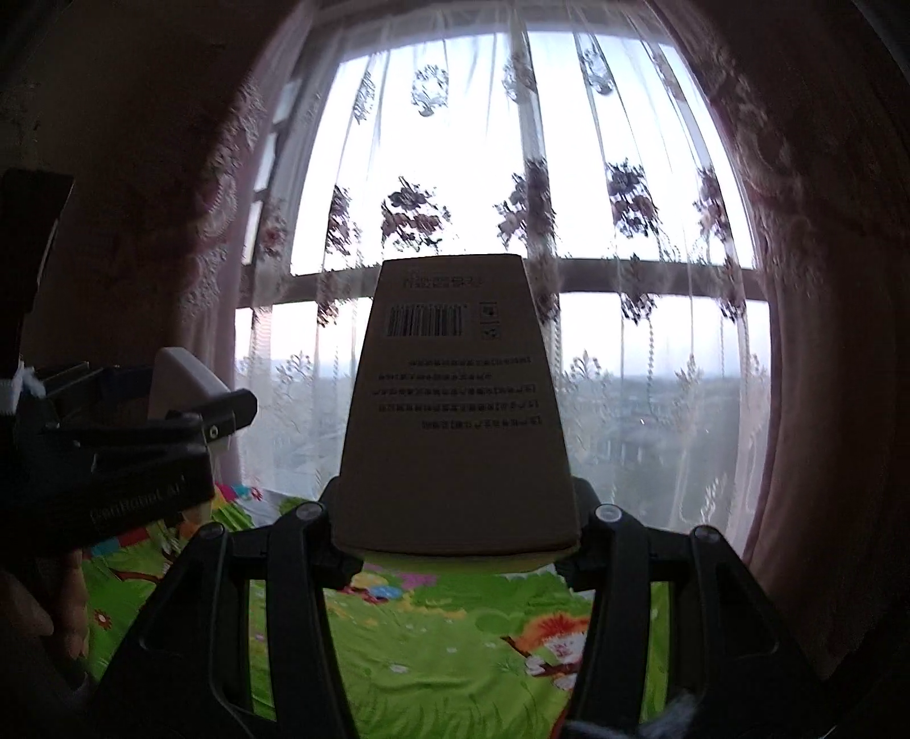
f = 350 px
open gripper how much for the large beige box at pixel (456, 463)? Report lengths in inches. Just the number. 2.1
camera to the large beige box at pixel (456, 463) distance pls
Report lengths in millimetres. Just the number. 77
